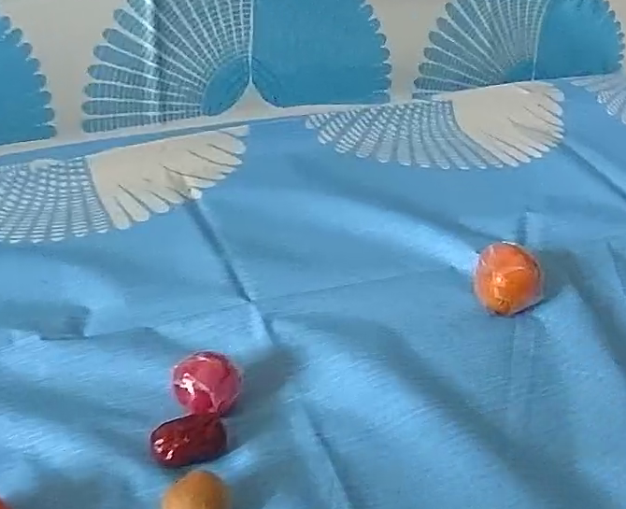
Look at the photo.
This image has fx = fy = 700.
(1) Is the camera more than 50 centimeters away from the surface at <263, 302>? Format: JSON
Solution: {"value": false}
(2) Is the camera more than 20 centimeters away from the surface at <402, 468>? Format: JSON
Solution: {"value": true}
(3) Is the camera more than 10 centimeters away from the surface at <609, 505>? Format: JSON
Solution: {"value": true}
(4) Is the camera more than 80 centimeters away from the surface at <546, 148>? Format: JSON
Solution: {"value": false}
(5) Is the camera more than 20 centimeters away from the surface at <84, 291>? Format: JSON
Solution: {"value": true}
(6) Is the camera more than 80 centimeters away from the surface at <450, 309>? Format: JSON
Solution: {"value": false}
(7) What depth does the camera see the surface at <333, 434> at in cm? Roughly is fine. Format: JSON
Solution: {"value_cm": 30}
